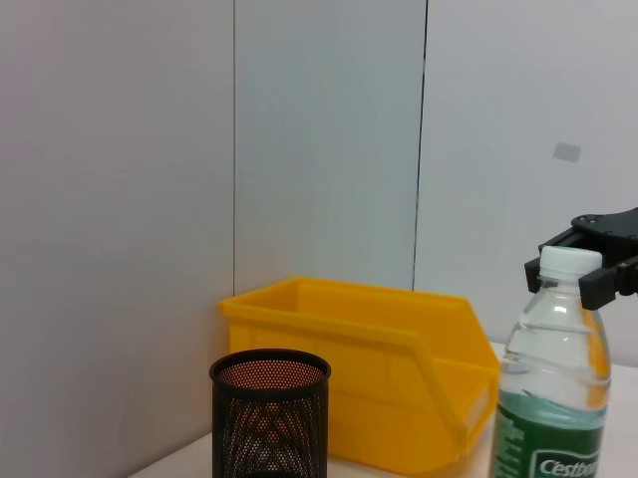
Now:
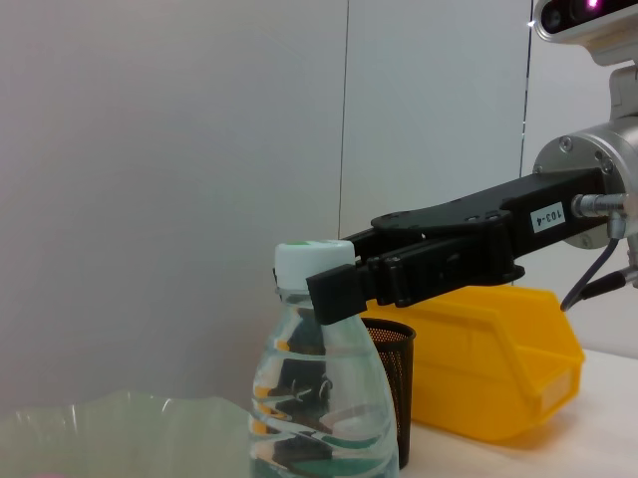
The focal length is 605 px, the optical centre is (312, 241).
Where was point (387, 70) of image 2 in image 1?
[281, 56]
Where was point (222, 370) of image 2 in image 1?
[100, 425]
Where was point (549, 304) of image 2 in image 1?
[463, 312]
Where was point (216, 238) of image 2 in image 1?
[84, 267]
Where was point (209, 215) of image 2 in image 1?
[73, 240]
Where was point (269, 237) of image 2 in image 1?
[152, 258]
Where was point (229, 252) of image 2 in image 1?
[102, 282]
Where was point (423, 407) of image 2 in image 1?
[338, 441]
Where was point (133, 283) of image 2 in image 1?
out of view
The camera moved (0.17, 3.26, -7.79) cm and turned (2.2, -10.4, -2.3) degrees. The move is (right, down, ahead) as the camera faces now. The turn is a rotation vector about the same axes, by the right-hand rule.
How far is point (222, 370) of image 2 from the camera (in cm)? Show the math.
Match in image 1: (100, 425)
Lens distortion: small
With the camera's turn undone = (100, 425) rotated by (-2.2, 10.4, 2.3) degrees = (208, 435)
Disparity in y = 435 - 370 = 65 px
Pixels from centre = 435 - 241 = 194 px
Depth = (focal length * move down - pixels from centre * move ahead) / disparity = (605 * 3.26 - 194 * (-7.79)) / 65 = (1972.3 - (-1511.26)) / 65 = 3483.56 / 65 = 53.6 cm
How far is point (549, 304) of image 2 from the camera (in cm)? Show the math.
Match in image 1: (463, 312)
Lens distortion: small
With the camera's turn undone = (463, 312) rotated by (-2.2, 10.4, 2.3) degrees = (584, 350)
Disparity in y = 350 - 304 = 46 px
Pixels from centre = 350 - 241 = 109 px
Depth = (focal length * move down - pixels from centre * move ahead) / disparity = (605 * 3.26 - 109 * (-7.79)) / 46 = (1972.3 - (-849.11)) / 46 = 2821.41 / 46 = 61.3 cm
